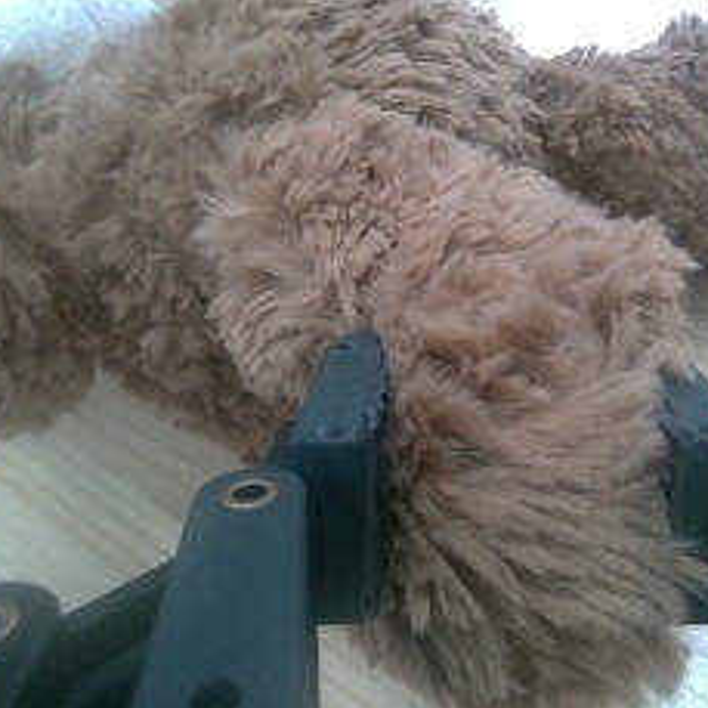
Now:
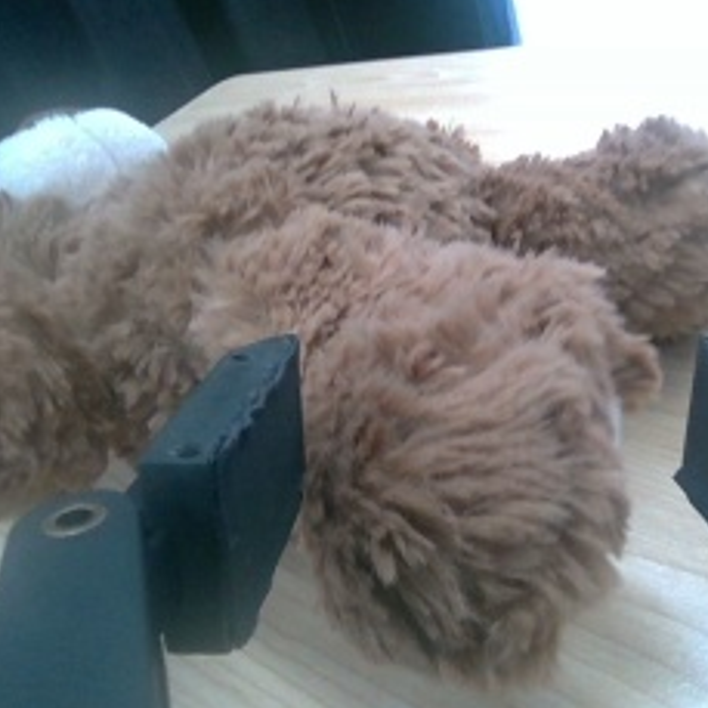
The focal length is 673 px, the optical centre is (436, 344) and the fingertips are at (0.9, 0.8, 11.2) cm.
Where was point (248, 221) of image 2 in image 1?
[266, 106]
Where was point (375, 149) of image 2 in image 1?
[417, 27]
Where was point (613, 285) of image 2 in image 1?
[677, 209]
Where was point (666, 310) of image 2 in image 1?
out of view
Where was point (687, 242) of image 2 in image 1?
out of view
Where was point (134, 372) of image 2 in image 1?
[123, 280]
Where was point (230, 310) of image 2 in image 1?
[250, 221]
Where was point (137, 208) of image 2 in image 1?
[129, 82]
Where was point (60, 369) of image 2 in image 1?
[36, 275]
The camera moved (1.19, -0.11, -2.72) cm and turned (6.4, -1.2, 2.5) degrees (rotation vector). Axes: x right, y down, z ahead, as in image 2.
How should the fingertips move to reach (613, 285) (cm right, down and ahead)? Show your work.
Match in image 1: (677, 209)
Lens distortion: small
With the camera's turn undone = (677, 209) rotated by (-6.4, 1.2, -2.5) degrees = (684, 275)
Shift in x = 684 - 613 = 71 px
Pixels from centre = 684 - 436 = 248 px
Depth = (focal length × move right - pixels from centre × move ahead) / shift = (673 × 1.19 - 248 × (-2.72)) / 71 = (800.87 - (-674.56)) / 71 = 1475.43 / 71 = 20.8 cm
Right of the camera = (x - centre x) × depth / focal length = (613 - 436) × 20.8 / 673 = 5.5 cm
Down from the camera = (y - centre y) × depth / focal length = (285 - 344) × 20.8 / 673 = -1.8 cm
Offset = (right, down, depth) - fingertips = (5.5, -1.8, 20.8) - (0.9, 0.8, 11.2) = (4.6, -2.6, 9.6) cm
Would closing now pinch that exact spot? no
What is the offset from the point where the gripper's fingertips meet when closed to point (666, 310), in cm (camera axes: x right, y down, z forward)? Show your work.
Match in image 1: out of view, so can't triangulate
Estimated depth ≈ 21.4 cm
Right of the camera = (x - centre x) × depth / focal length = (666 - 436) × 21.4 / 673 = 7.3 cm
Down from the camera = (y - centre y) × depth / focal length = (310 - 344) × 21.4 / 673 = -1.1 cm
Offset = (right, down, depth) - fingertips = (7.3, -1.1, 21.4) - (0.9, 0.8, 11.2) = (6.4, -1.9, 10.2) cm
Would closing now pinch that exact spot? no
